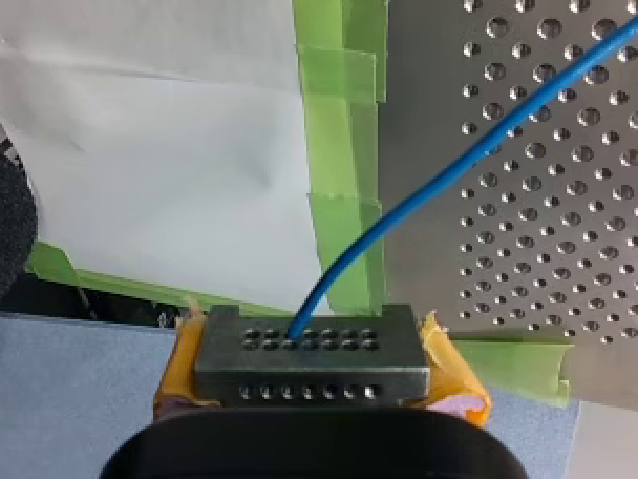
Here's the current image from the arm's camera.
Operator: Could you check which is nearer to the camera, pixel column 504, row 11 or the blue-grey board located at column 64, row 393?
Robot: Pixel column 504, row 11.
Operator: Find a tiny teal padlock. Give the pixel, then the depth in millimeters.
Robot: I'd need a view that shows the tiny teal padlock, and this one doesn't.
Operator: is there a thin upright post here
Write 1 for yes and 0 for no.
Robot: 0
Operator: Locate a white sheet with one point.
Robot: column 168, row 141
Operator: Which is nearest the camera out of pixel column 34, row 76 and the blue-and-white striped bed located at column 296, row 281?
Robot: I don't see any blue-and-white striped bed in this image.
